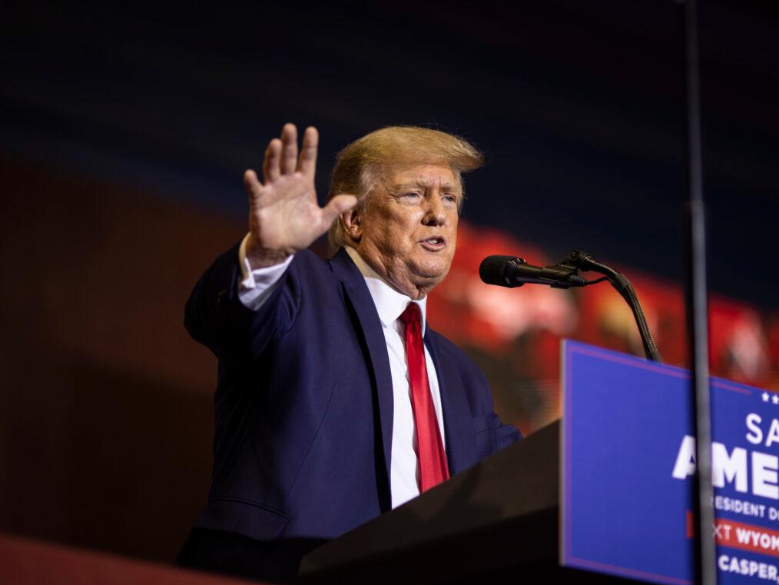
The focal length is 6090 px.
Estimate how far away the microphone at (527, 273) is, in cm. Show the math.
Opposite edges: (479, 266), (587, 282)
Actual span across the line of sight ~ 15.6 cm
Span in the image = sqrt((587 - 479)**2 + (282 - 266)**2) = 109 px
Depth = focal length * actual span / span in the image = 6090 * 15.6 / 109 = 871.6 cm
